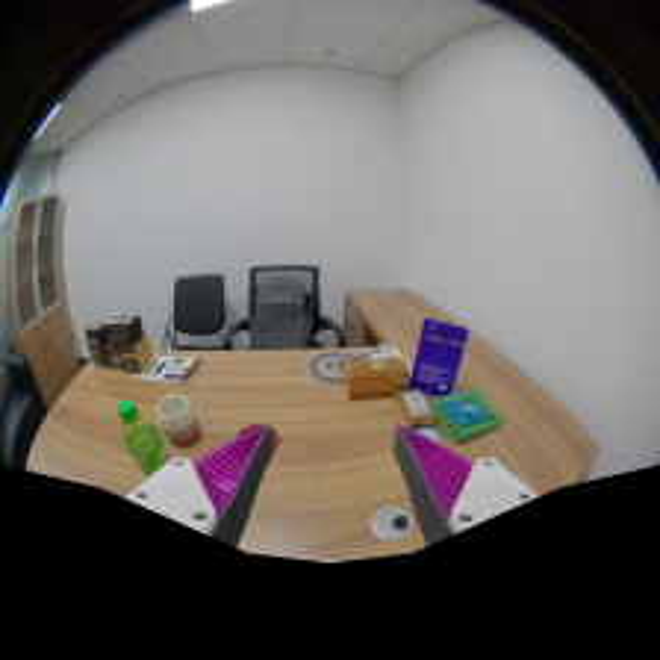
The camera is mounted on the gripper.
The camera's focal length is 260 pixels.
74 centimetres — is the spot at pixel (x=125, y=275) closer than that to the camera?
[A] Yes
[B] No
B
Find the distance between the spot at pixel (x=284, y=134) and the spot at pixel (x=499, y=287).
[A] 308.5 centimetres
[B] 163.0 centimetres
B
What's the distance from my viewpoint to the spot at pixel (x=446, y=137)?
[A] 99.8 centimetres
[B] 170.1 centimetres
A
